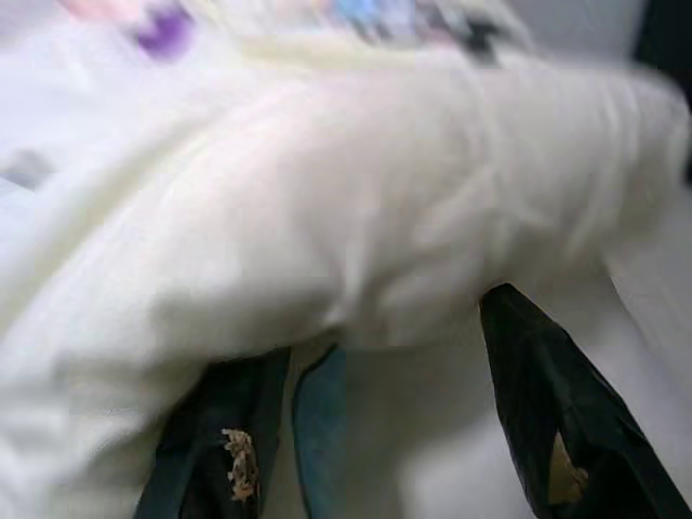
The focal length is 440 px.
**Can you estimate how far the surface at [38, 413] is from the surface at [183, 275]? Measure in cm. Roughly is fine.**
3 centimetres

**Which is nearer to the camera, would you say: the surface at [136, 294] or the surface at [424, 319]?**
The surface at [136, 294] is closer.

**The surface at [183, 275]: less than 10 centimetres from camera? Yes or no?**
yes

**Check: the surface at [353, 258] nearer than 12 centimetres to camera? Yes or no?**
yes

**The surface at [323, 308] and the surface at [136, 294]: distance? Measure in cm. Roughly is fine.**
Just about 3 centimetres.

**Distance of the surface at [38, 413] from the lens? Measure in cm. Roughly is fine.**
It's 7 centimetres away.

